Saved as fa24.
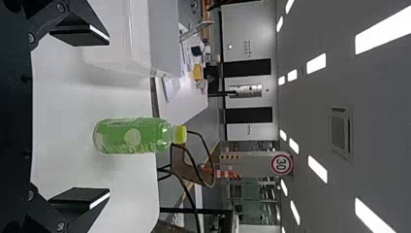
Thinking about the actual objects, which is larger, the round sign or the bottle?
round sign

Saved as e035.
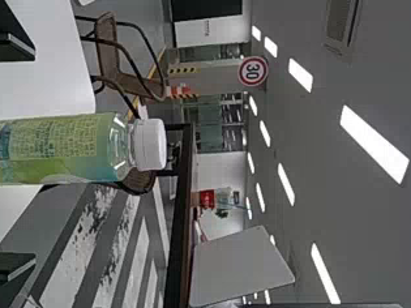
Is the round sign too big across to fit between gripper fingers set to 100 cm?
no

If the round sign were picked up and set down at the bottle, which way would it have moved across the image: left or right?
left

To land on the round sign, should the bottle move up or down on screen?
up

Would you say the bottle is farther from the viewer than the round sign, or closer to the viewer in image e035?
closer

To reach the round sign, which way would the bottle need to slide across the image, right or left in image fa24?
right

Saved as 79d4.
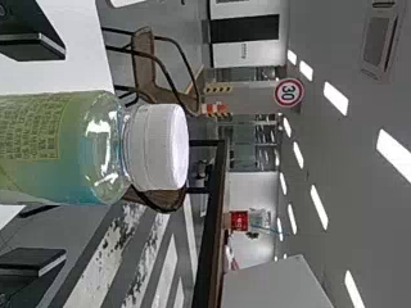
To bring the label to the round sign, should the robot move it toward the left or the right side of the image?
right

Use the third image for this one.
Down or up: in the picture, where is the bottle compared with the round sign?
down

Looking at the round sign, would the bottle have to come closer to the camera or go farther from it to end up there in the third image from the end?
farther

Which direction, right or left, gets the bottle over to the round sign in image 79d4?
right

